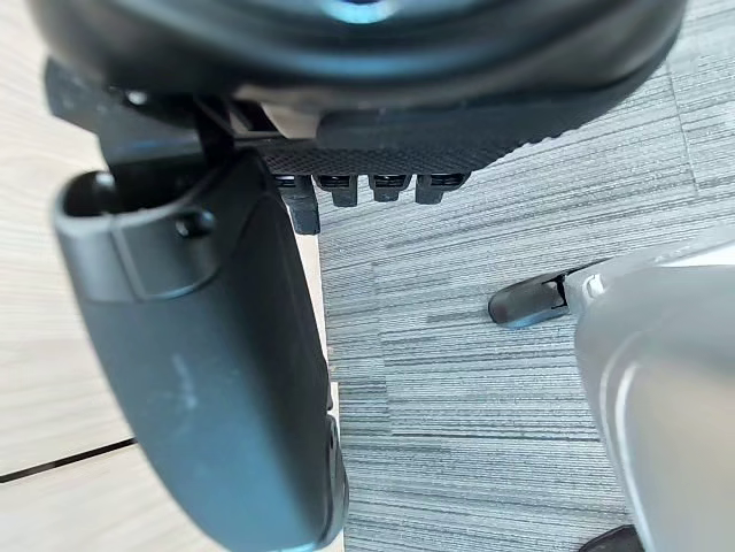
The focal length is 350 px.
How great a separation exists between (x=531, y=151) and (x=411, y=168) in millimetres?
547

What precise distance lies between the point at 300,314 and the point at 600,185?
57.1 cm

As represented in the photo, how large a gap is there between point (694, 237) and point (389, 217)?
0.439 m

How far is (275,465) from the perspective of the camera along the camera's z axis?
6.7cm

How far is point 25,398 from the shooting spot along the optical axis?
28.2 cm

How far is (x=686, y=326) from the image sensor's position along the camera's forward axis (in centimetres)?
11.1

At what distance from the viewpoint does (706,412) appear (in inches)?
3.91

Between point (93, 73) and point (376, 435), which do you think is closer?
point (93, 73)

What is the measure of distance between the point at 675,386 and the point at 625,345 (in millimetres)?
20

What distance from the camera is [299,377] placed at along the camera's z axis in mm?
70

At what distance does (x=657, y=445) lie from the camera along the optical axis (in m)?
0.111

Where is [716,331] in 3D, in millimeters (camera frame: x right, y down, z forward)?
(105, 17, 105)

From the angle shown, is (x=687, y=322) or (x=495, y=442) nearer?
(x=687, y=322)

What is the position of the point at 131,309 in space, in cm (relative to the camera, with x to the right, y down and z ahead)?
(-3.6, 0.5, 5.0)

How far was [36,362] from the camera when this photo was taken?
29.2 cm

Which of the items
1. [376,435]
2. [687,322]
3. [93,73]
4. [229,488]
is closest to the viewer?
[93,73]

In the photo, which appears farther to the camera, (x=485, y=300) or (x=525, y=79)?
(x=485, y=300)

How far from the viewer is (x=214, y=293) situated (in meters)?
0.052

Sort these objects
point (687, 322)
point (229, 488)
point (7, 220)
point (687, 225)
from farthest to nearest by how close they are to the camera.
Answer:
point (687, 225)
point (7, 220)
point (687, 322)
point (229, 488)

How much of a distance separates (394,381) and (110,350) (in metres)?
0.581

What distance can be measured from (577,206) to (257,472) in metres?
0.569

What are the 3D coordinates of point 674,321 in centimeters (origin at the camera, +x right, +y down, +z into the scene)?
(10.0, 1.5, 11.5)

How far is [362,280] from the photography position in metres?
0.644
